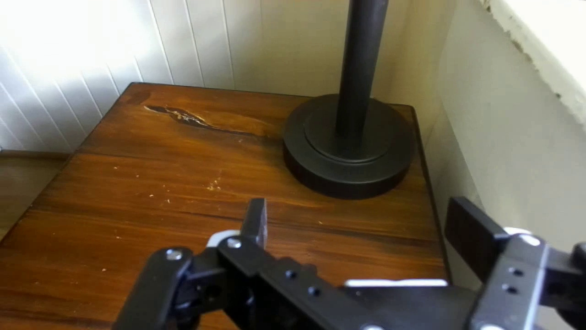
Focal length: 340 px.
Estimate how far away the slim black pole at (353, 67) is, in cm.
30.9
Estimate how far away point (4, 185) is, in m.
1.05
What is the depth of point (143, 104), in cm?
44.3
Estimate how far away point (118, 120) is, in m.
0.42
